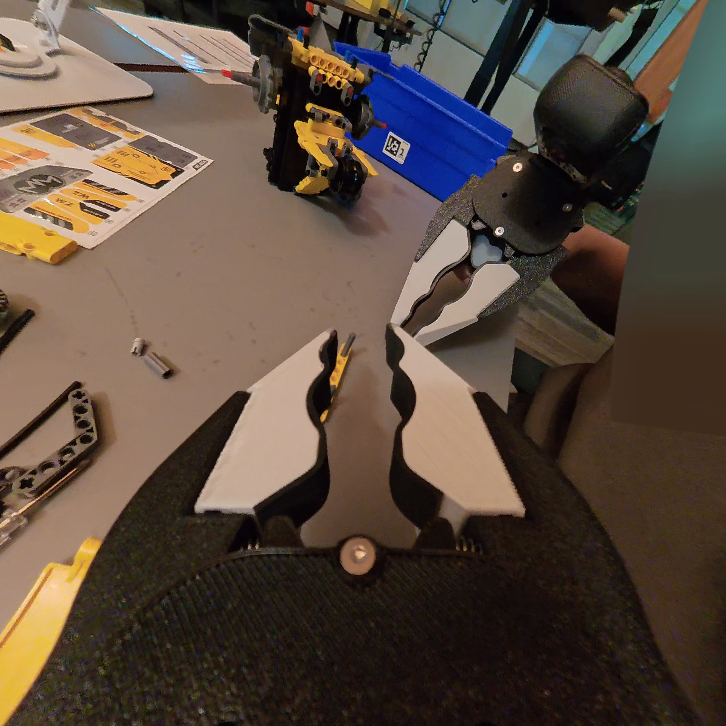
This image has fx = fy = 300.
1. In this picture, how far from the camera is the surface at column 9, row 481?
12.5 centimeters
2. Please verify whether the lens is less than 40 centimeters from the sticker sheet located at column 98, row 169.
yep
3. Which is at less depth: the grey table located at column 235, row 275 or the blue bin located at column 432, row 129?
the grey table
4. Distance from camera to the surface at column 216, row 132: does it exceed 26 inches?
nope
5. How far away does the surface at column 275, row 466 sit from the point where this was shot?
7.2 centimeters
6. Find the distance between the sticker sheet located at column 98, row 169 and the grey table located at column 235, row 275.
15.7 centimeters
